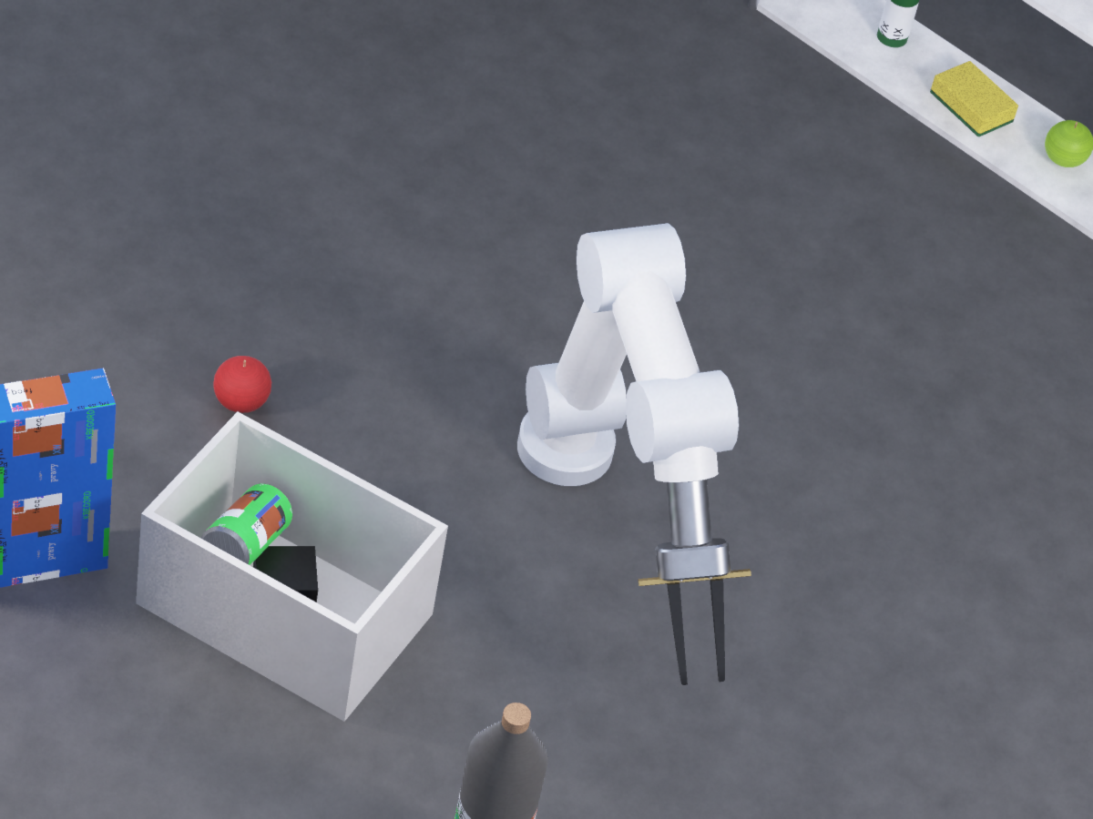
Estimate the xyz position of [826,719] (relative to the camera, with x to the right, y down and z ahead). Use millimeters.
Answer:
(341, 377, 3778)

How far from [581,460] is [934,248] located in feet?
2.316

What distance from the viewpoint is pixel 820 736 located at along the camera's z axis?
3.759 meters

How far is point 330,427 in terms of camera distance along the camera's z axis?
3985 millimetres

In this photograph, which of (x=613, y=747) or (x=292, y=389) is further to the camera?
(x=292, y=389)

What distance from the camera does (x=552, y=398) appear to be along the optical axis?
3878 mm

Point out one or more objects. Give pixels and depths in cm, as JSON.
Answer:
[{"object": "bottle", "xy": [504, 770], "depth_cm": 335.2}]

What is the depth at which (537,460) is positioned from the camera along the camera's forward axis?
3.953 metres

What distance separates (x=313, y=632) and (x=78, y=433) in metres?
0.356

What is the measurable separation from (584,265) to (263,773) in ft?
2.313

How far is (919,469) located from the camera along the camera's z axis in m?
4.076

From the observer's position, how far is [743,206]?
436.8cm

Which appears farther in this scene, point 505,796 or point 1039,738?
point 1039,738

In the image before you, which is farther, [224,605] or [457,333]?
[457,333]

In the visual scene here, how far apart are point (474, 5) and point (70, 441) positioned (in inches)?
49.65

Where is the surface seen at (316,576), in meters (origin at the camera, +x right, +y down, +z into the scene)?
(-0.278, 0.202, 3.749)

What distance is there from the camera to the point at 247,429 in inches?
147.57

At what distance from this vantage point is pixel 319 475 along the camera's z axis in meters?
3.731
